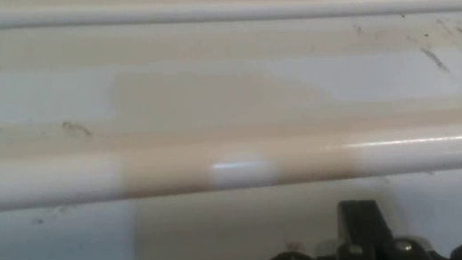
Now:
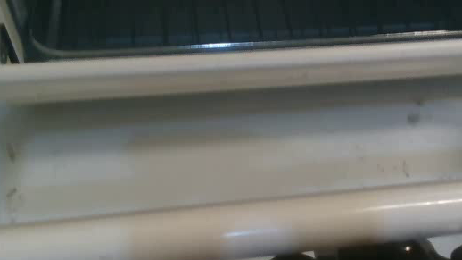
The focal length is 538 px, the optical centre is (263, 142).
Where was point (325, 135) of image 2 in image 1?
out of view
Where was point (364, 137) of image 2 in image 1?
out of view
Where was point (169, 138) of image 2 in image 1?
out of view
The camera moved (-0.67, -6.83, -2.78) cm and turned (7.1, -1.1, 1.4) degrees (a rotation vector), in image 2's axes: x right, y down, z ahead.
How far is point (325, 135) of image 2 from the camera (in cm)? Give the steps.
In image 1: out of view, so can't triangulate
Depth ~ 41.4 cm
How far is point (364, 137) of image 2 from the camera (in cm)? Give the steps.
In image 1: out of view, so can't triangulate
Depth ~ 41.7 cm
